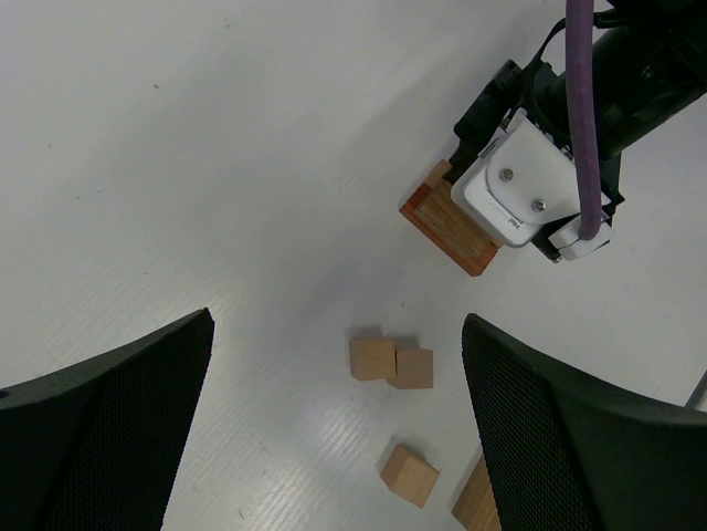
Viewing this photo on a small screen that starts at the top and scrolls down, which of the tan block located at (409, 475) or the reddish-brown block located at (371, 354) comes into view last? the tan block
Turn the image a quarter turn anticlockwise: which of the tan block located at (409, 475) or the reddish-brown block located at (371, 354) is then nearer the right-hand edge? the tan block
